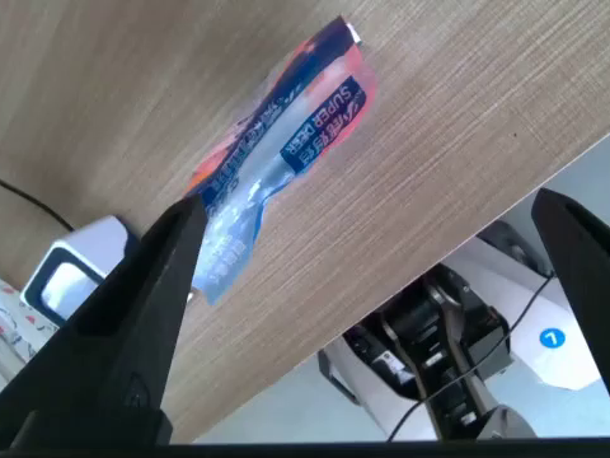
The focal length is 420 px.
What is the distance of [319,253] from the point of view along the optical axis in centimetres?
35.3

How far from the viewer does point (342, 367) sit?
1.020 metres

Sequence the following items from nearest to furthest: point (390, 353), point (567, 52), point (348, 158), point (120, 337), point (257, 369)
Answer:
1. point (120, 337)
2. point (567, 52)
3. point (348, 158)
4. point (257, 369)
5. point (390, 353)

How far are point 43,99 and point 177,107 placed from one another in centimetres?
14.7

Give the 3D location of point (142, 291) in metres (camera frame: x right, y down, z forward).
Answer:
(-0.033, 0.013, 0.088)

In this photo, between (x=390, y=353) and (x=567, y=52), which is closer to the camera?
(x=567, y=52)

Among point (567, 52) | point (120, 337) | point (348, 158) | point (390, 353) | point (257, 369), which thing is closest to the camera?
point (120, 337)

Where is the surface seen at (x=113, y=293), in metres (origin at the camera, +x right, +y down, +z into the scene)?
(-0.039, 0.013, 0.088)

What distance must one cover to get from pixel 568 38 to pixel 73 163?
1.407ft

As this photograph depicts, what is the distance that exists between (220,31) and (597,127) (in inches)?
11.08

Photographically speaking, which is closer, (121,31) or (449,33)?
(449,33)

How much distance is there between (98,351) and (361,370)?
1.000m

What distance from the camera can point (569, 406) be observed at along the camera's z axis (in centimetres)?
107.6

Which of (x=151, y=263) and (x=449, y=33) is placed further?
(x=449, y=33)

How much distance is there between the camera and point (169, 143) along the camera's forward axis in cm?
37.1

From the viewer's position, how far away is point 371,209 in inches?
12.84

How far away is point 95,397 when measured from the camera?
6.7cm

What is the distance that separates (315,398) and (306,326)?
1.007 m

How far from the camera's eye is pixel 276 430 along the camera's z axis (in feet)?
4.527

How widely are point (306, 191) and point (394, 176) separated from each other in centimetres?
7.2

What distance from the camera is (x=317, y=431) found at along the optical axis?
1.325m

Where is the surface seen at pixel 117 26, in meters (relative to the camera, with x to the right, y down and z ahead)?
(-0.156, -0.170, 0.356)

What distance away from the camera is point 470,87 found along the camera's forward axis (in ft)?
0.915
